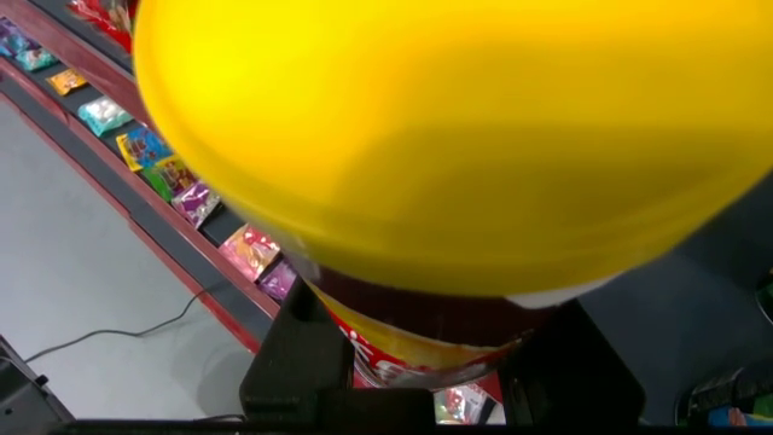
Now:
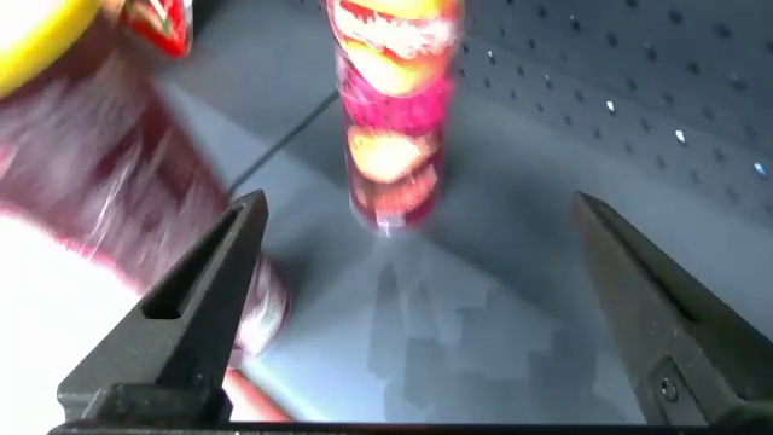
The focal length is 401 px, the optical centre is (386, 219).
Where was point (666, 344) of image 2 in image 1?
on the gripper
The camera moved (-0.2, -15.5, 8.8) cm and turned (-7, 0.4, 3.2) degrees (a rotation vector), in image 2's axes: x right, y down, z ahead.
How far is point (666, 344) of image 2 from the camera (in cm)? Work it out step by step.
Match in image 1: it moves with the camera, so can't triangulate
Depth ≈ 8.1 cm
